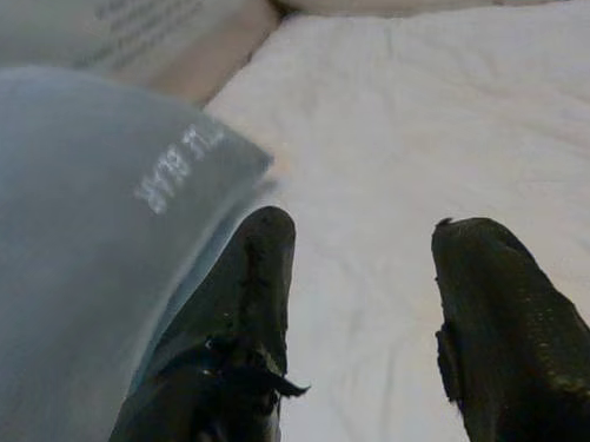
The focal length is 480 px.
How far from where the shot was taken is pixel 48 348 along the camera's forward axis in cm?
26.9

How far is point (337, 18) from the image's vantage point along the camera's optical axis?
3.336 ft

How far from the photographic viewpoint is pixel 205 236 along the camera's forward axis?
41.0cm

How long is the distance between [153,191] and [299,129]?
0.305 m

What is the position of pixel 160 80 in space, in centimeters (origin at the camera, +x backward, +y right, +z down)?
(-68.1, -18.9, -19.7)

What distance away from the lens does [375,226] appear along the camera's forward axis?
45.4 cm

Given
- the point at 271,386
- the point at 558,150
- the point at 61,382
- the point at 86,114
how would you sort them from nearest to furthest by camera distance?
the point at 271,386 → the point at 61,382 → the point at 86,114 → the point at 558,150

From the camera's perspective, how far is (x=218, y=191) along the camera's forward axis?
423 mm

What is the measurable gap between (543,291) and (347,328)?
0.297 meters

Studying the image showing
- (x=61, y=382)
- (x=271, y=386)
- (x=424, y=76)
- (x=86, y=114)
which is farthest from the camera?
(x=424, y=76)

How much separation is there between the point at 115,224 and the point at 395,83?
512mm

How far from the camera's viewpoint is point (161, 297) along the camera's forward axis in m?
0.352

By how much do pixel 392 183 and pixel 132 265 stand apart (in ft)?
0.942

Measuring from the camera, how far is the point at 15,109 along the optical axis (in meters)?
0.348

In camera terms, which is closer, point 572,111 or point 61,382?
point 61,382

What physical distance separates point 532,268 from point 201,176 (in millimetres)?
354

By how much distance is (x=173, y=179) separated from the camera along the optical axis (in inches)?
14.86

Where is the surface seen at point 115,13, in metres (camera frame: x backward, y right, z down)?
(-0.609, -0.226, -0.262)

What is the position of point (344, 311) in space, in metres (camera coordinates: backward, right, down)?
(-0.371, 0.038, 0.070)

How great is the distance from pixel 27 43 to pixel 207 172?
0.253 meters

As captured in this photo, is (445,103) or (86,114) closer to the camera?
(86,114)

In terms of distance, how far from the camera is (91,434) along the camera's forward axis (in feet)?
0.931

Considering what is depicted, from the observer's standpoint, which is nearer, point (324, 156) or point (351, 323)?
point (351, 323)
